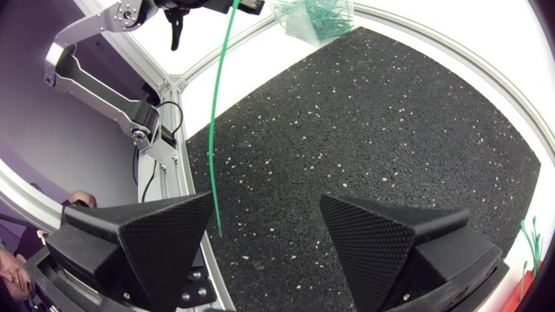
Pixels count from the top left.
Estimate the true distance between the spot at pixel [159, 29] and the spot at pixel [280, 166]. In inches, please.
Answer:
Roughly 26.2 inches in a straight line.
Would you say the spot at pixel [154, 235] or the spot at pixel [300, 116] is farther from the camera?
Answer:
The farther one is the spot at pixel [300, 116].
Compare the spot at pixel [159, 29] with the spot at pixel [280, 166]: which one is closer to the camera?
Answer:
The spot at pixel [280, 166] is closest.
What's the extra depth of the spot at pixel [352, 13] beyond the spot at pixel [427, 158], in inches?
Answer:
7.7 inches.
Estimate the camera's range to the spot at pixel [361, 251]. In inches, please.
Answer:
The depth is 2.8 inches.
Taking depth into account, what's the distance between the spot at pixel [154, 235] and the spot at pixel [352, 13], in inches?
Answer:
It comes to 23.7 inches.
